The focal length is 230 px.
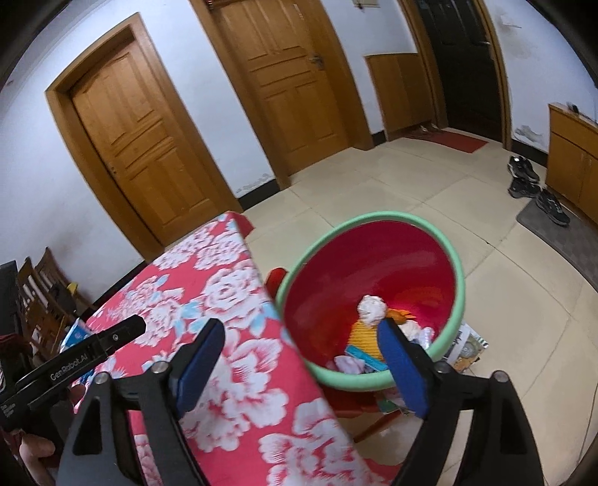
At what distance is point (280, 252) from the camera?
126.7cm

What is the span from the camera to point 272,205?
1719 millimetres

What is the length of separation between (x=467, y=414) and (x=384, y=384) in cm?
56.5

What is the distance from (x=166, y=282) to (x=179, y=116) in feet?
4.820

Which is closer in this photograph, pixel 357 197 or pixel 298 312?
pixel 298 312

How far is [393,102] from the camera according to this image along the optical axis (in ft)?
5.456

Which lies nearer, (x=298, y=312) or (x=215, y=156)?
(x=298, y=312)

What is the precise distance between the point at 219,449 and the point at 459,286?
11.34 inches

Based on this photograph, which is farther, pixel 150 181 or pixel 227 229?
pixel 150 181

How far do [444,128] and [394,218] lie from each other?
248.6 cm

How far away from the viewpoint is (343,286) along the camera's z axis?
0.415 metres

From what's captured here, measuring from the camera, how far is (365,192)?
1.388 metres

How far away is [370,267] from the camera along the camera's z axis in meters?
0.395

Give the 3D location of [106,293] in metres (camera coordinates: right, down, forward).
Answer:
(-1.933, 0.338, 1.677)

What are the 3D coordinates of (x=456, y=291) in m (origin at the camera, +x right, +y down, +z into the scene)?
(0.166, 0.034, 0.201)

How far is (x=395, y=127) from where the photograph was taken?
6.018ft

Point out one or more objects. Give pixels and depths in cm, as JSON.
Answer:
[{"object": "crumpled white paper ball", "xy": [372, 308], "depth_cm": 41.2}]

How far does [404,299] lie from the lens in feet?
1.405
